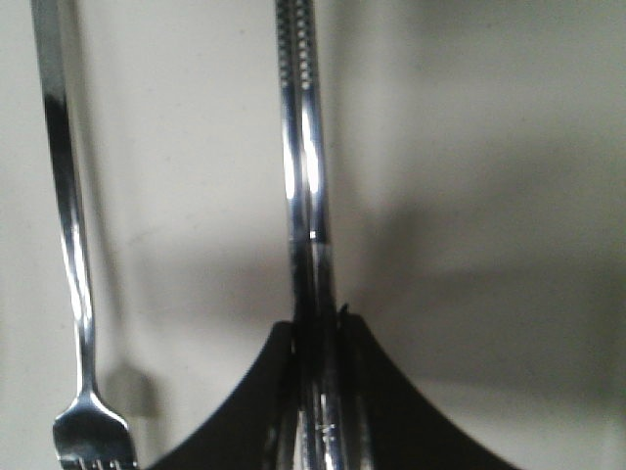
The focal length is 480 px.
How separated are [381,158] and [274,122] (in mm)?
30

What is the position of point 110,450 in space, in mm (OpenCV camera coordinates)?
(-56, 64, 136)

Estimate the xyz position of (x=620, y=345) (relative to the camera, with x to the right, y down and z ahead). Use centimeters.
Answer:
(8.0, 3.1, 12.5)

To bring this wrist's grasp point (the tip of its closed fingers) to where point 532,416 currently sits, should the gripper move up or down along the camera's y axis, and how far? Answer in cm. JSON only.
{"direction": "down", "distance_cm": 2.0}

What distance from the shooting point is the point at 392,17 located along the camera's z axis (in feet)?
0.392

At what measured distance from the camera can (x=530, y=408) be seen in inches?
5.14

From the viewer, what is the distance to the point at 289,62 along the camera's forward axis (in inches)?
4.00

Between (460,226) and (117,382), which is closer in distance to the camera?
(460,226)

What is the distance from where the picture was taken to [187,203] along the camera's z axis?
135 mm

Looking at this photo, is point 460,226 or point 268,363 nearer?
point 268,363

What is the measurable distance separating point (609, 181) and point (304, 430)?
3.71 inches

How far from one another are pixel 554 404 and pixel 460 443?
0.262 ft

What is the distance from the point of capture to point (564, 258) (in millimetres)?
123

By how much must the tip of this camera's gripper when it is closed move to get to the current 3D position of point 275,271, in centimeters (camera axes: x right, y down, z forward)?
(-1.3, -1.9, 1.8)

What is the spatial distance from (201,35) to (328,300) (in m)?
0.076

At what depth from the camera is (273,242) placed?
0.133m

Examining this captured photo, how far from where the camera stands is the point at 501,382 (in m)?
0.131

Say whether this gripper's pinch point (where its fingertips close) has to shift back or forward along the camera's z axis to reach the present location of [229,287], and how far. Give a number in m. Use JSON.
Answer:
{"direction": "forward", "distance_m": 0.021}

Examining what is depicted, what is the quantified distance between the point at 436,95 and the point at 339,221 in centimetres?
4.0

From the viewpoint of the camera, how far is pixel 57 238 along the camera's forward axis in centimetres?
14.2

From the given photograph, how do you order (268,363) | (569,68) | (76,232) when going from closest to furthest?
(268,363) < (569,68) < (76,232)

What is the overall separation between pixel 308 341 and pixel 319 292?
0.012 m

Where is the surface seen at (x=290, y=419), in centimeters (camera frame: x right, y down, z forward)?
(-0.4, 3.6, 8.9)

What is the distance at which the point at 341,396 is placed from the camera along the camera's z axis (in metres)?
0.107

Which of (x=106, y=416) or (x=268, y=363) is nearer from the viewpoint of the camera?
(x=268, y=363)

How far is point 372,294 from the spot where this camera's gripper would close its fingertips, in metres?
0.024

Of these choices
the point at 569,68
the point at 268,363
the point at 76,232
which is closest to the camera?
the point at 268,363
